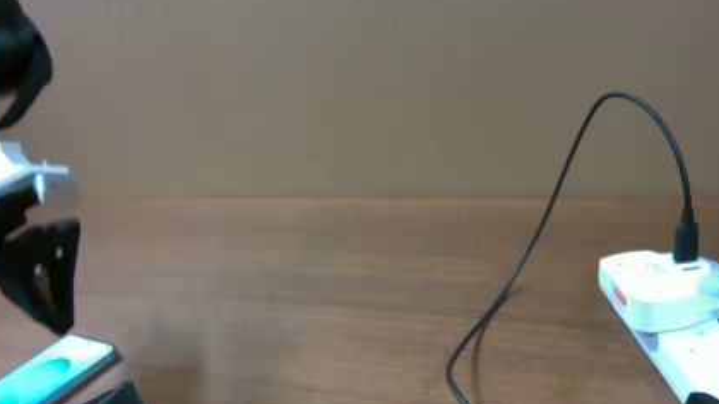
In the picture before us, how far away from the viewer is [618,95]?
1.739 ft

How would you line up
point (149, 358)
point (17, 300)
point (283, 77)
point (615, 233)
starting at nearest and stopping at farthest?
point (17, 300)
point (149, 358)
point (615, 233)
point (283, 77)

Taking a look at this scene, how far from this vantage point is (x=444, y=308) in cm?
44.4

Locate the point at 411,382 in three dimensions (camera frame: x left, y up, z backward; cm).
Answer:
(-3.6, -12.3, -37.2)

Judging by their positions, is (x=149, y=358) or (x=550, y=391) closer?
(x=550, y=391)

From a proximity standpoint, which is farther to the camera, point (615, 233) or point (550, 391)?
point (615, 233)

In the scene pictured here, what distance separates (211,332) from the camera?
0.477 m

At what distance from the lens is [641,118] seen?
0.534 metres

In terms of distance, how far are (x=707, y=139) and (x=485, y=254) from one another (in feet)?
0.825

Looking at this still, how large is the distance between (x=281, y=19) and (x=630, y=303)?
1.584 feet

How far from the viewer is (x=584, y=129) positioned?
0.543 m

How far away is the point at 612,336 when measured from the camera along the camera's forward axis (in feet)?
1.226

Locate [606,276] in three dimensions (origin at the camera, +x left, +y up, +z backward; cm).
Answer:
(-18.6, -5.6, -39.9)

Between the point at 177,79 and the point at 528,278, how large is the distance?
513 mm

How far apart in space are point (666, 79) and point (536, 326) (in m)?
0.289

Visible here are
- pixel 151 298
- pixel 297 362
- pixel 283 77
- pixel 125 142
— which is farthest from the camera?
pixel 125 142

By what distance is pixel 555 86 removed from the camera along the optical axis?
1.818 feet

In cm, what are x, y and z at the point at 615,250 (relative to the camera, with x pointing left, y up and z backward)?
(-22.9, -4.4, -47.5)

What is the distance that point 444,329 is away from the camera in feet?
1.377

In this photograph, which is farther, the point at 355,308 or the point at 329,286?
the point at 329,286

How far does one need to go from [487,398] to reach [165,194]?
2.037ft

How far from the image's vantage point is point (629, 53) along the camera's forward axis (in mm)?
514

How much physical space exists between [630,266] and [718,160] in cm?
25.4
